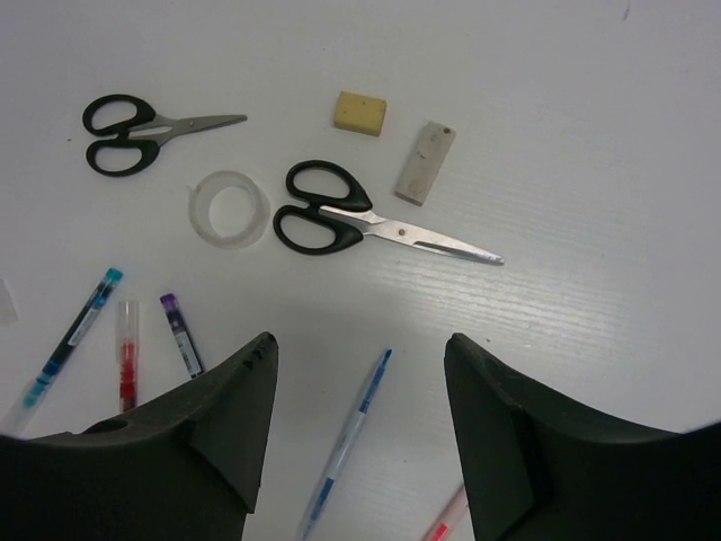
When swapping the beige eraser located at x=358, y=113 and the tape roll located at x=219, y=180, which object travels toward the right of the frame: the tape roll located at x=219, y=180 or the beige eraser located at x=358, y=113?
The tape roll.
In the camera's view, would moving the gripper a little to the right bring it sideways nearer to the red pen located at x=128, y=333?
No.
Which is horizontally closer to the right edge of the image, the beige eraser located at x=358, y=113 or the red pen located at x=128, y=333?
The beige eraser.
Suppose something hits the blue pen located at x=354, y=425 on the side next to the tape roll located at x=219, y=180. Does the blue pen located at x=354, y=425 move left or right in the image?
Right.
